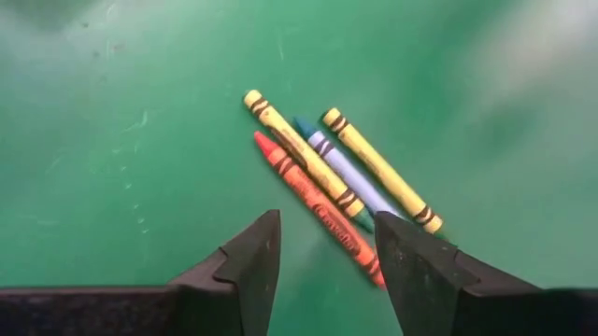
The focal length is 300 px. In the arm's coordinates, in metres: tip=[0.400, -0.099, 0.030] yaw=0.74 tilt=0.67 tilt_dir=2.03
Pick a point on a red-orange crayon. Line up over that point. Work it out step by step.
Red-orange crayon: at (337, 224)
Where the gripper would land: (309, 231)
Gap right in the picture ≈ 0.011 m
Gap up in the picture ≈ 0.003 m
Picture right, in the arm's axes = (cos(yaw), sin(yaw)) = (cos(0.74), sin(0.74)) = (0.738, 0.674)
Picture up, in the arm's axes = (-sin(yaw), cos(yaw)) = (-0.674, 0.738)
Move = gap right × picture right + gap up × picture up = 0.011 × (0.738, 0.674) + 0.003 × (-0.674, 0.738) = (0.006, 0.010) m
Goal = tip + move = (0.400, -0.099) + (0.006, 0.010) = (0.406, -0.089) m
Distance to move = √(0.006² + 0.010²) = 0.012 m
Already lined up (within 0.02 m)? 0.012 < 0.02, so yes
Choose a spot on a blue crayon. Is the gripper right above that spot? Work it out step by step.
Blue crayon: at (331, 154)
Where the gripper would land: (309, 231)
Gap right in the picture ≈ 0.009 m
Gap up in the picture ≈ 0.037 m
Picture right, in the arm's axes = (cos(yaw), sin(yaw)) = (cos(0.74), sin(0.74)) = (0.738, 0.674)
Picture up, in the arm's axes = (-sin(yaw), cos(yaw)) = (-0.674, 0.738)
Move = gap right × picture right + gap up × picture up = 0.009 × (0.738, 0.674) + 0.037 × (-0.674, 0.738) = (-0.018, 0.033) m
Goal = tip + move = (0.400, -0.099) + (-0.018, 0.033) = (0.382, -0.066) m
Distance to move = √((-0.018)² + 0.033²) = 0.038 m
Lined up (within 0.02 m)? 0.038 ≥ 0.02, so no
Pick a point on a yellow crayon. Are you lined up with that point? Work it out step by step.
Yellow crayon: at (418, 209)
Where the gripper would land: (309, 231)
Gap right in the picture ≈ 0.050 m
Gap up in the picture ≈ 0.011 m
Picture right, in the arm's axes = (cos(yaw), sin(yaw)) = (cos(0.74), sin(0.74)) = (0.738, 0.674)
Picture up, in the arm's axes = (-sin(yaw), cos(yaw)) = (-0.674, 0.738)
Move = gap right × picture right + gap up × picture up = 0.050 × (0.738, 0.674) + 0.011 × (-0.674, 0.738) = (0.029, 0.042) m
Goal = tip + move = (0.400, -0.099) + (0.029, 0.042) = (0.429, -0.057) m
Distance to move = √(0.029² + 0.042²) = 0.051 m
Lined up (within 0.02 m)? 0.051 ≥ 0.02, so no
